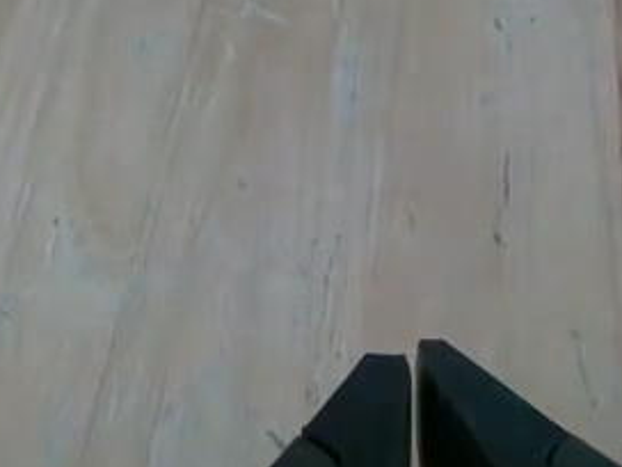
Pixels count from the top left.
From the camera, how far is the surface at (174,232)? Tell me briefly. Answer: Seen from the camera, the surface at (174,232) lies at a depth of 150mm.
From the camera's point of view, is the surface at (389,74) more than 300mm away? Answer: No
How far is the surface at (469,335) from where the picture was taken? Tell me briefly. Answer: Seen from the camera, the surface at (469,335) lies at a depth of 134mm.
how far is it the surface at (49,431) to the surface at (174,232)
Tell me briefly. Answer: Going straight from the surface at (49,431) to the surface at (174,232) covers 44mm.
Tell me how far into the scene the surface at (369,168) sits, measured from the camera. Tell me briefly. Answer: The camera sees the surface at (369,168) at a depth of 151mm.
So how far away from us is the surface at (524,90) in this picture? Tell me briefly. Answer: Seen from the camera, the surface at (524,90) lies at a depth of 155mm.
